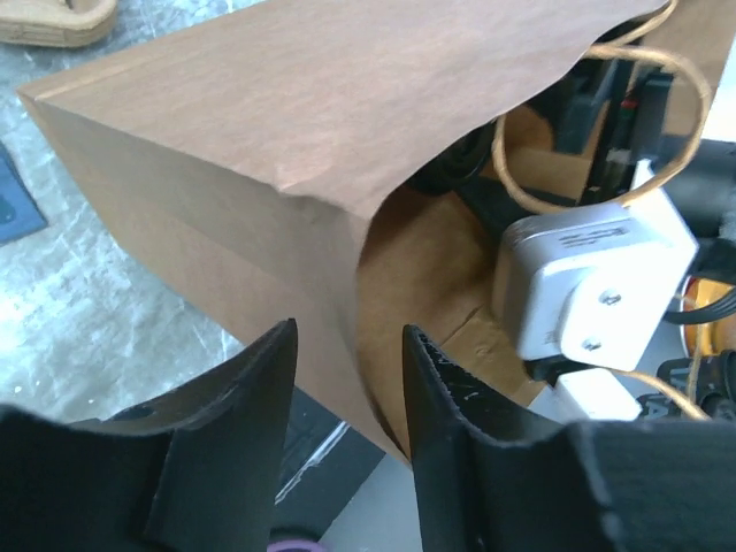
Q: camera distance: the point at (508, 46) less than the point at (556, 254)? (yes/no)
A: No.
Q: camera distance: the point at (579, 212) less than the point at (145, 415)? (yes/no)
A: No.
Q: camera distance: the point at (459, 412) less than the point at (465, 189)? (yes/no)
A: Yes.
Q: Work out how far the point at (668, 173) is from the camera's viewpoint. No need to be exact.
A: The camera is 15 cm from the point at (668, 173).
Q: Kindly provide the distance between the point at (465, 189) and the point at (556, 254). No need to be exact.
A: 15 cm or so.
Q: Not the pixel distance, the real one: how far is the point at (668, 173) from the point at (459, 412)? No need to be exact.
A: Estimated: 12 cm.
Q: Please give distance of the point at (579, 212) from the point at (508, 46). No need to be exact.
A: I get 6 cm.
